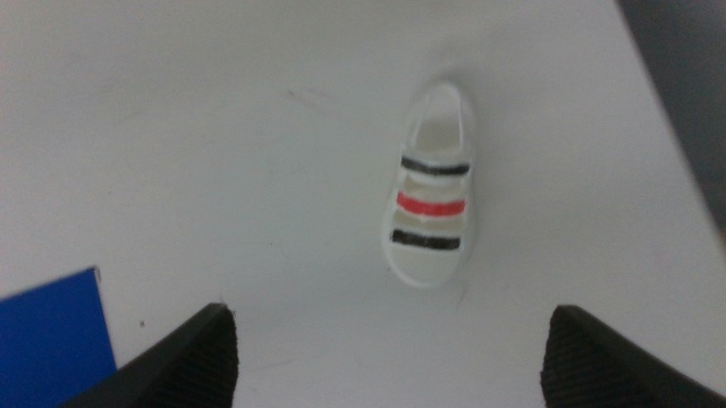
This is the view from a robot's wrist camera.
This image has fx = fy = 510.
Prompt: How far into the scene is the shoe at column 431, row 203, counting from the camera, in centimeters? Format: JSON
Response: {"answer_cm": 29.5}

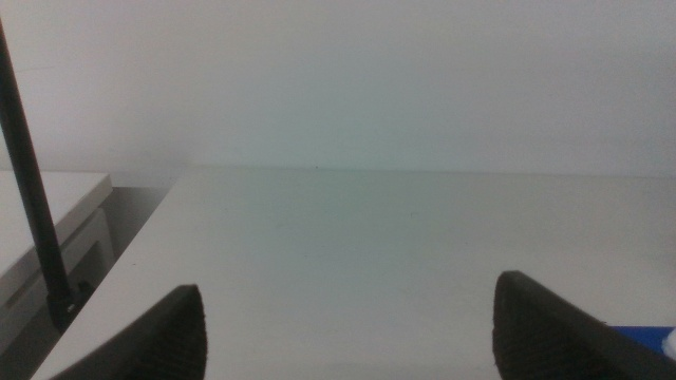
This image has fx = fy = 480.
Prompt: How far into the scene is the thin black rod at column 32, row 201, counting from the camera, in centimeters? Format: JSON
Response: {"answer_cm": 42.9}

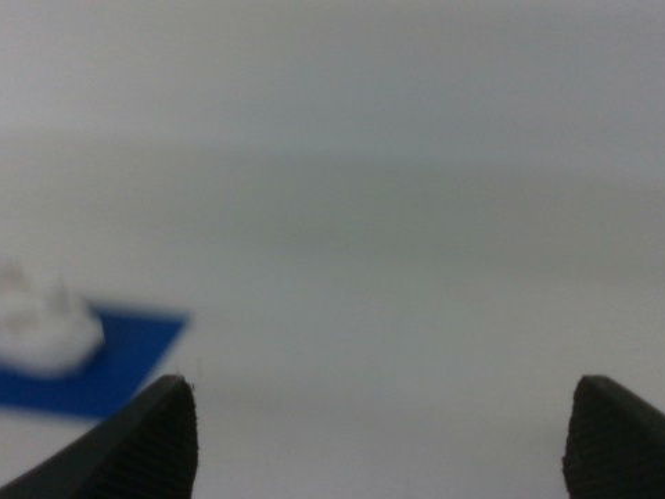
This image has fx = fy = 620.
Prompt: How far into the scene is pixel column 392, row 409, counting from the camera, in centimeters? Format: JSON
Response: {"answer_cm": 34.9}

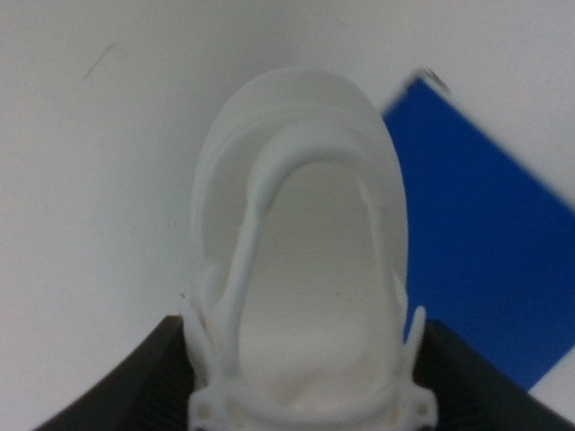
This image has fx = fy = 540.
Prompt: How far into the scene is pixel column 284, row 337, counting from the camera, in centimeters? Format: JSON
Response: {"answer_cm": 17.3}

